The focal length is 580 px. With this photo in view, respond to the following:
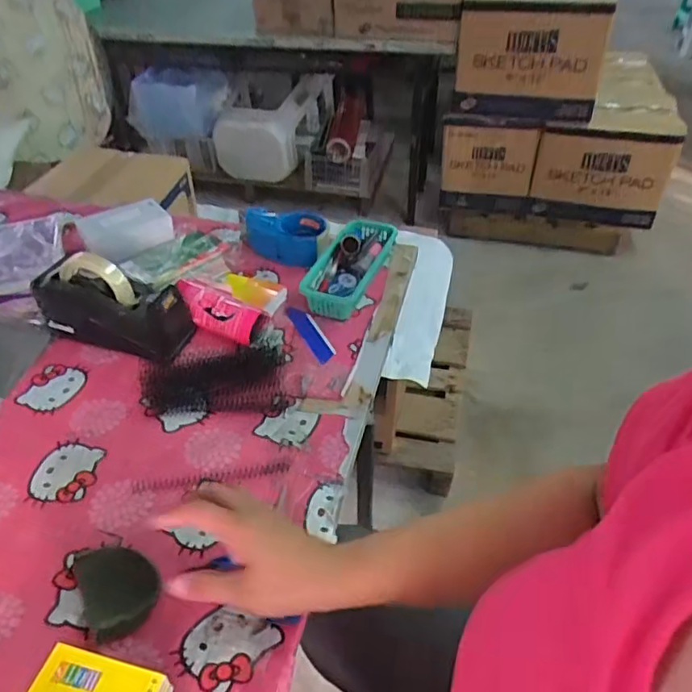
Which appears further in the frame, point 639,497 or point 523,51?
point 523,51

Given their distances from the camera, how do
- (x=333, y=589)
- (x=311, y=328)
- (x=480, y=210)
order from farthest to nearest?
(x=480, y=210), (x=311, y=328), (x=333, y=589)

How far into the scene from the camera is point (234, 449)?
2.250ft

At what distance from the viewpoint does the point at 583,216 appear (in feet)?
7.248

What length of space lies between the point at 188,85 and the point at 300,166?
50.3cm

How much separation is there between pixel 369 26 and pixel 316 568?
2047mm

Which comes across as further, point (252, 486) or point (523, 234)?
point (523, 234)

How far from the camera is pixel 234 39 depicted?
7.024 feet

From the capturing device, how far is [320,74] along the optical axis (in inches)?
87.67

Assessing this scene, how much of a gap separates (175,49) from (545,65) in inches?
54.90

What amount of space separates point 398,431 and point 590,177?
1.277 m

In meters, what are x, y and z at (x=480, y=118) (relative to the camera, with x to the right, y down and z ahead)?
(0.472, -0.797, 2.048)

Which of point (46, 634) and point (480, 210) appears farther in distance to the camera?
point (480, 210)

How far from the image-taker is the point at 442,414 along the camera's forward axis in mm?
1559

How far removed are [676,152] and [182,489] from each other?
7.533 feet

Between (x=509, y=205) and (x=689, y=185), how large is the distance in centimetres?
82.6

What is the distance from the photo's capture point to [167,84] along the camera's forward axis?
84.41 inches

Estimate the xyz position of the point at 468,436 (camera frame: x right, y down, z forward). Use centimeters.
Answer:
(31.9, 23.7, 152.3)

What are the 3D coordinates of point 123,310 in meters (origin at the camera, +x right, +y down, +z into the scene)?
(-0.295, -0.047, 0.776)

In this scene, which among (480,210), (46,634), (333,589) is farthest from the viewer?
(480,210)

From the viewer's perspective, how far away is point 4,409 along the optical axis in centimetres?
73.2

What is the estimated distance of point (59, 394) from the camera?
2.460 ft

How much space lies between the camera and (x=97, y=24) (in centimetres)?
221.9
